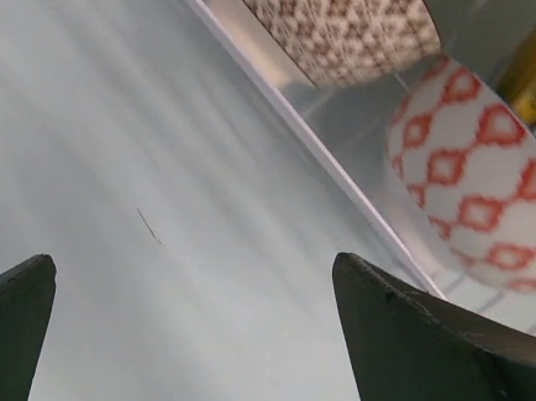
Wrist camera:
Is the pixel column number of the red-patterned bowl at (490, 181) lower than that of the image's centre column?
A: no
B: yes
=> A
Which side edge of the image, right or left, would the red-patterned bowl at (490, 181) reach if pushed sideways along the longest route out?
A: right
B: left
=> B
